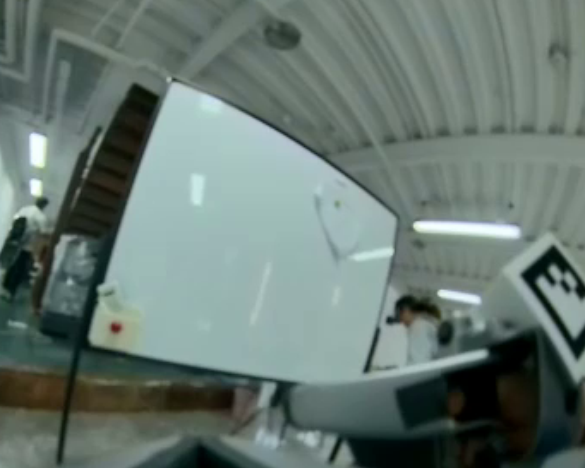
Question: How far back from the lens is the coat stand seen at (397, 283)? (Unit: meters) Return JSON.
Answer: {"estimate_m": null}

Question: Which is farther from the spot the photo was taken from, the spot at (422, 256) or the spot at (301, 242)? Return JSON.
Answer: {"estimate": "spot at (422, 256)"}

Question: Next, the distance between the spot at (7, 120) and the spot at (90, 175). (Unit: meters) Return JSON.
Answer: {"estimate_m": 1.60}

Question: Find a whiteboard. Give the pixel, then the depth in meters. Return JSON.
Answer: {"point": [227, 266], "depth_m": 0.80}

